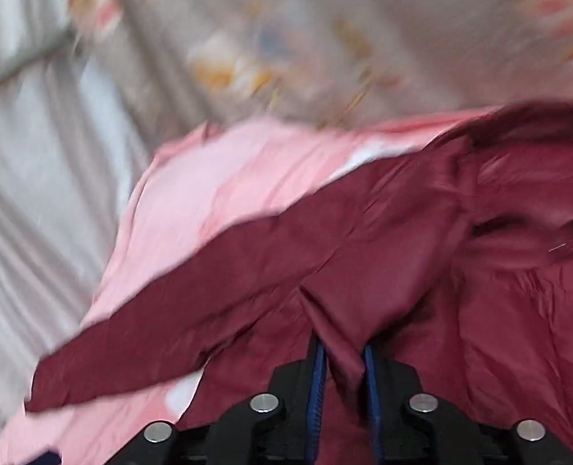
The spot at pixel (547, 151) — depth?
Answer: 26.2 cm.
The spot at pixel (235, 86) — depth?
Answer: 56.4 cm.
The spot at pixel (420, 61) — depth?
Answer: 38.1 cm.
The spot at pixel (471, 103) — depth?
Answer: 39.7 cm.
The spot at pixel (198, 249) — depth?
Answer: 44.6 cm.
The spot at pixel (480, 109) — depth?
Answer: 39.7 cm.
